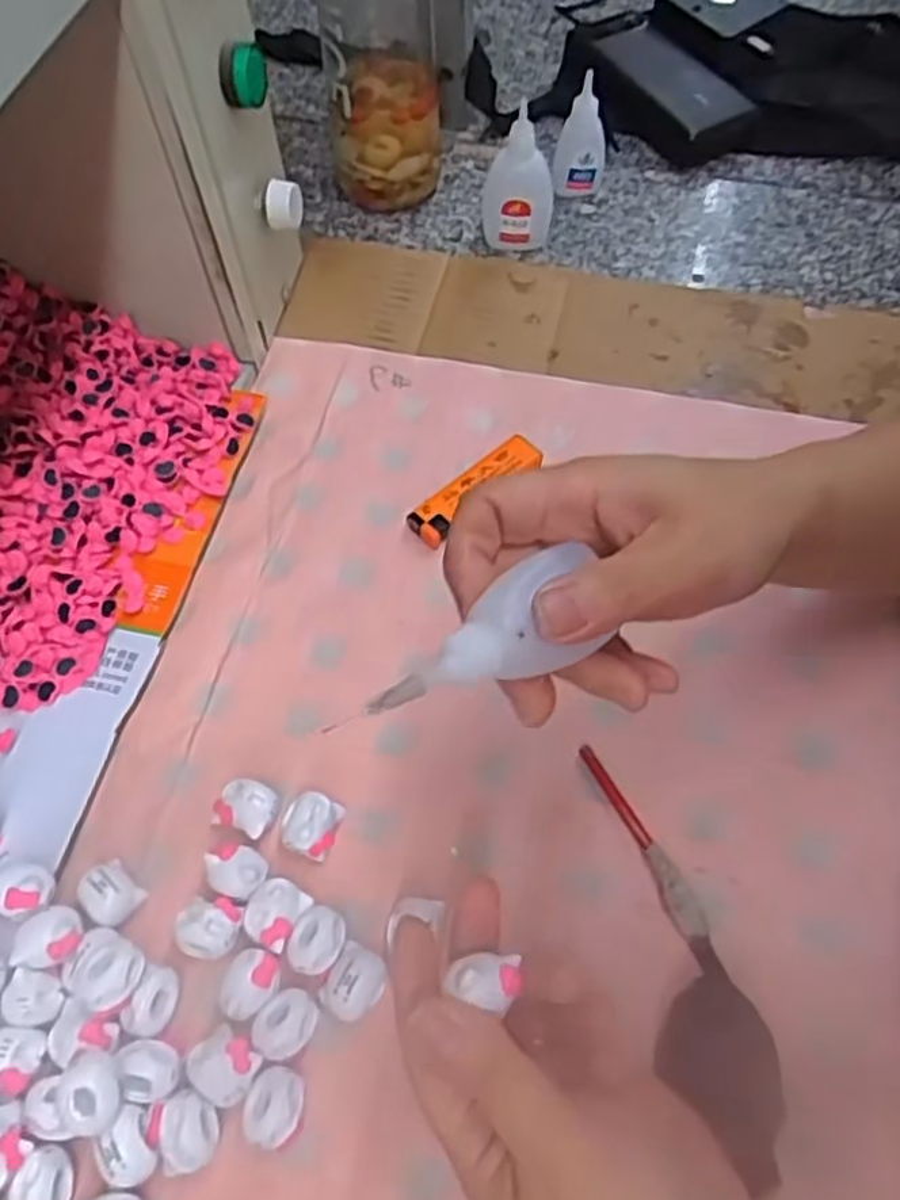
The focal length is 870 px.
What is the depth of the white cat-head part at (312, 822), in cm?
36.7
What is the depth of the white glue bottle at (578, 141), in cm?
59.6
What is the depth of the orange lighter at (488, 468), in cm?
46.8
